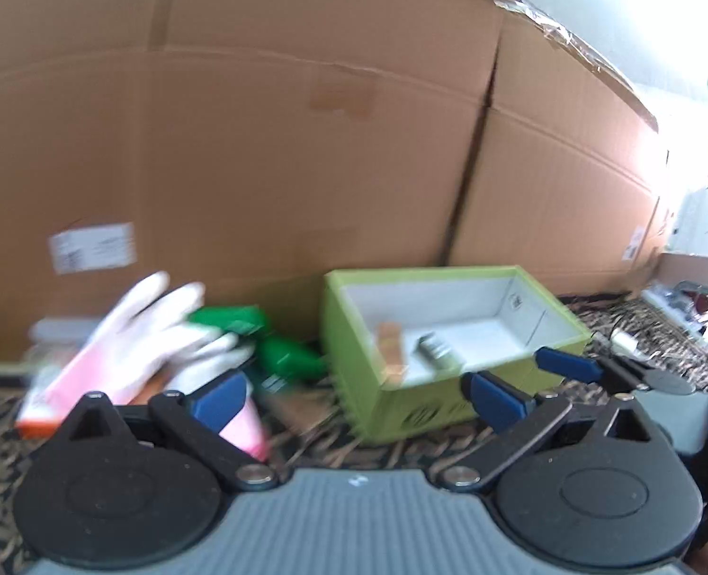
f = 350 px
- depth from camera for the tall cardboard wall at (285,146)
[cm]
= 28.3
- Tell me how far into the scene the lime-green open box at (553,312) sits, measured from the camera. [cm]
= 38.9
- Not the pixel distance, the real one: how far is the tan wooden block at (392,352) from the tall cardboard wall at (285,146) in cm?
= 23.8
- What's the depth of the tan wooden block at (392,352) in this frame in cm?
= 38.0
